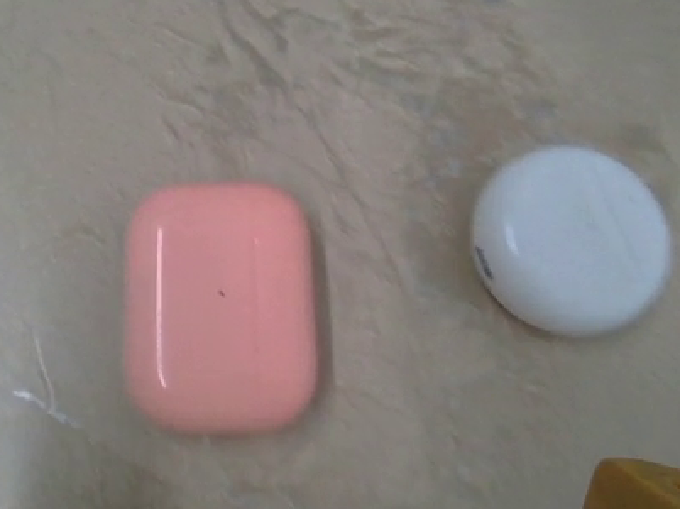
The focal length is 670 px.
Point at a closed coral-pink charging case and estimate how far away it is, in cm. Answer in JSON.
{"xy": [219, 305], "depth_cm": 15.5}
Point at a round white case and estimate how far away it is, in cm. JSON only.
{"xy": [570, 239], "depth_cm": 16.3}
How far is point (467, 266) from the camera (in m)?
0.181
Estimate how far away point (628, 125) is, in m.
0.198
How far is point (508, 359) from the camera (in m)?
0.174
